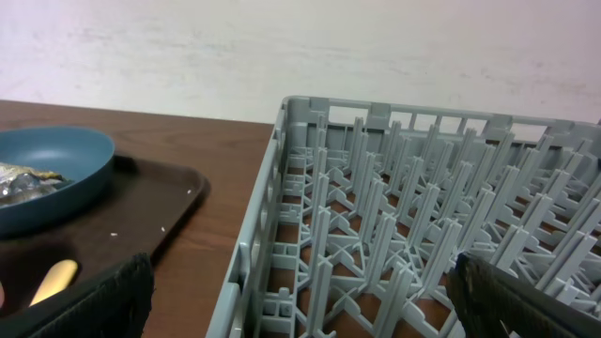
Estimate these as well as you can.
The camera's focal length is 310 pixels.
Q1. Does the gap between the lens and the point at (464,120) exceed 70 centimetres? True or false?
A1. false

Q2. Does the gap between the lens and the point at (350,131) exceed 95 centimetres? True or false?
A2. false

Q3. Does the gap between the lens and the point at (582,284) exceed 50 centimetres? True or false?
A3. false

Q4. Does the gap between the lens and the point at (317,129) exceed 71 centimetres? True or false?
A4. false

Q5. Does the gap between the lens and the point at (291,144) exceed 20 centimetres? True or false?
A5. true

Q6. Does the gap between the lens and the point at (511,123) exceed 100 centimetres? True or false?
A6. false

